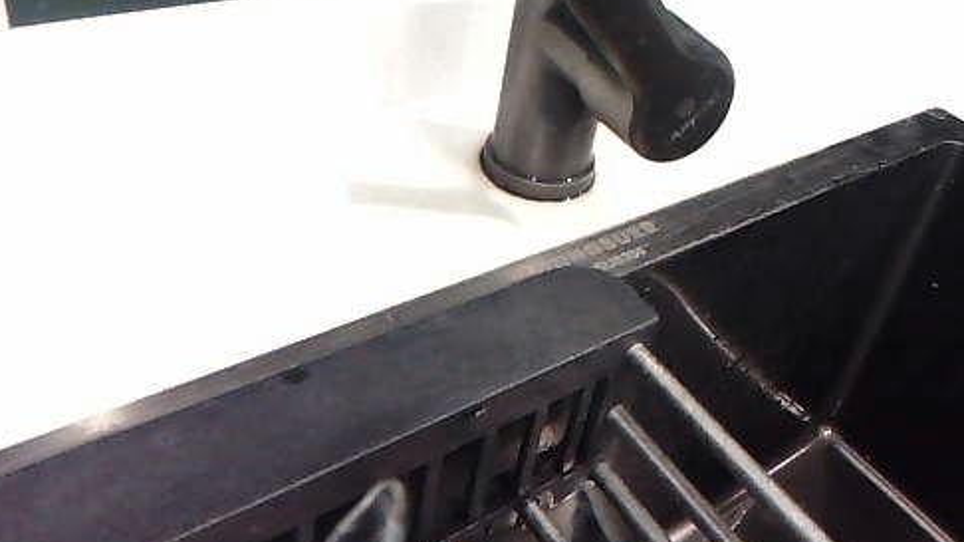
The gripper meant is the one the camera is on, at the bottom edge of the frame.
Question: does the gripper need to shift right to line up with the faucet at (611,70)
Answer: yes

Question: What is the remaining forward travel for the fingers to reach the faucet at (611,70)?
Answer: ~7.9 in

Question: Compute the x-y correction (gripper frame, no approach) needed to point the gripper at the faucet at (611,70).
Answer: right by 0.8 in, down by 1.3 in

